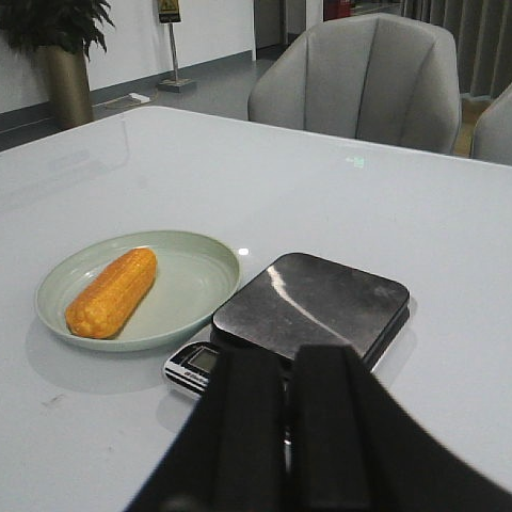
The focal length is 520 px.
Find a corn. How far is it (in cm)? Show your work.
Position in the image: (100, 309)
Endpoints: (97, 277), (132, 312)
Apparent span = sqrt((132 - 97)^2 + (312 - 277)^2) = 49 px
Actual span ≈ 4.7 cm
Distance from the camera = focal length * actual span / apparent span = 520 * 4.7 / 49 = 49.9 cm
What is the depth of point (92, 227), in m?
0.685
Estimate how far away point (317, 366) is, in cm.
10.7
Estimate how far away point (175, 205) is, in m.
0.737
